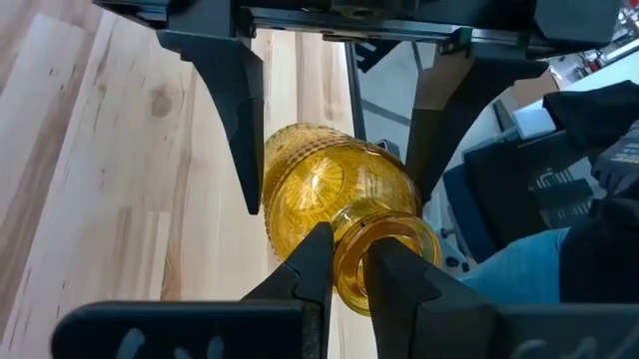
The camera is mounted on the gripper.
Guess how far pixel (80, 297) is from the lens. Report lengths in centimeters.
Pixel (80, 297) sits about 23.0 cm away.

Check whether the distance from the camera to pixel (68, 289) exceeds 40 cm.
no

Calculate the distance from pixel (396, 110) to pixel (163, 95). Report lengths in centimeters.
I'd say 195.7 cm.

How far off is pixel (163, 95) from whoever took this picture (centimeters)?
32.1 cm, roughly.

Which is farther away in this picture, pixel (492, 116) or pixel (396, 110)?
Pixel (492, 116) lies farther out.

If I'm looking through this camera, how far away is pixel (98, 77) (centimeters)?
It's about 29.1 cm away.

